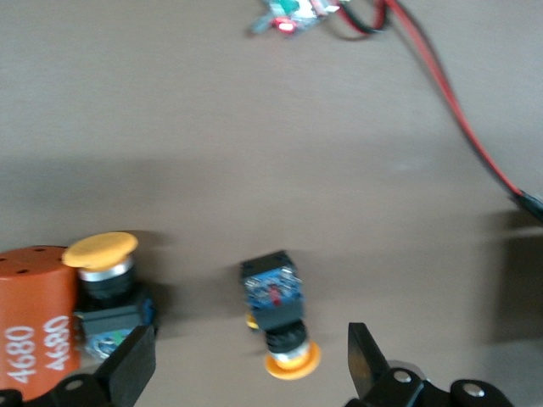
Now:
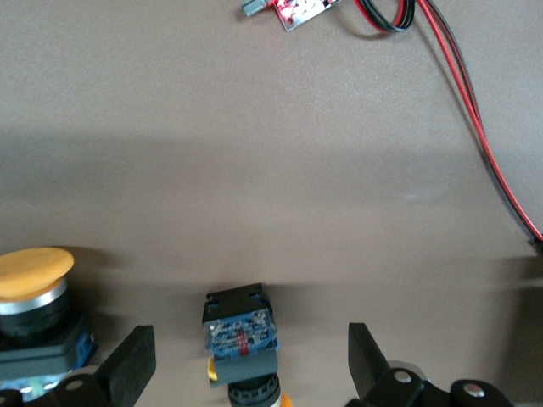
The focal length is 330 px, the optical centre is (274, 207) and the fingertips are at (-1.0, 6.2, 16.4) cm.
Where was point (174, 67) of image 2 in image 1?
[201, 79]
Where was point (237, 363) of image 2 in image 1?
[271, 312]
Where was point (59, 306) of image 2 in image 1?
[129, 276]
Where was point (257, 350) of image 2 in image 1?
[287, 301]
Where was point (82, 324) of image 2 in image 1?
[145, 292]
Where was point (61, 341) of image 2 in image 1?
[133, 303]
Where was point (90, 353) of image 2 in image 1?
[153, 315]
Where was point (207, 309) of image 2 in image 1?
[243, 271]
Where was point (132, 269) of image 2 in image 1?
[181, 245]
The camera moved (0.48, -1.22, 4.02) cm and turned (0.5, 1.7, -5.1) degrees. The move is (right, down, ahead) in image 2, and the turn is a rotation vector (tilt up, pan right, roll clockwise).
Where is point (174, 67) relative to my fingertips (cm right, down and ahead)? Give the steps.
Same point in image 1: (201, 79)
Lens distortion: small
Corrected for the turn = (201, 79) rotated by (-0.5, -1.7, 5.1) degrees = (203, 75)
Parallax in x = 203 - 174 = 29 px
Pixels from centre = 203 - 274 = -71 px
Depth = (focal length * move right - pixels from centre * move ahead) / parallax = (330 * 0.48 - (-71) * 4.02) / 29 = (158.4 - (-285.42)) / 29 = 443.82 / 29 = 15.3 cm
Right of the camera = (x - centre x) * depth / focal length = (174 - 274) * 15.3 / 330 = -4.6 cm
Down from the camera = (y - centre y) * depth / focal length = (67 - 207) * 15.3 / 330 = -6.5 cm
From the fingertips = (right, down, depth) - fingertips = (-4.6, -6.5, 15.3) - (-1.0, 6.2, 16.4) = (-3.6, -12.7, -1.1) cm
If I closed now, would that point be between the fingertips? no
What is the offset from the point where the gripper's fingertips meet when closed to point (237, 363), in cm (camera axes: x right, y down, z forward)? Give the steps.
Same point in image 1: (271, 312)
Lens distortion: small
Corrected for the turn = (271, 312) rotated by (-0.5, -1.7, 5.1) degrees = (252, 314)
Parallax in y = 314 - 363 = -49 px
Pixels from centre = 314 - 207 = 107 px
Depth = (focal length * move down - pixels from centre * move ahead) / parallax = (330 * (-1.22) - 107 * 4.02) / (-49) = (-402.6 - 430.14) / (-49) = -832.74 / (-49) = 17.0 cm
Right of the camera = (x - centre x) * depth / focal length = (237 - 274) * 17.0 / 330 = -1.9 cm
Down from the camera = (y - centre y) * depth / focal length = (363 - 207) * 17.0 / 330 = 8.0 cm
From the fingertips = (right, down, depth) - fingertips = (-1.9, 8.0, 17.0) - (-1.0, 6.2, 16.4) = (-0.9, 1.8, 0.6) cm
If I closed now, would that point be between the fingertips? no
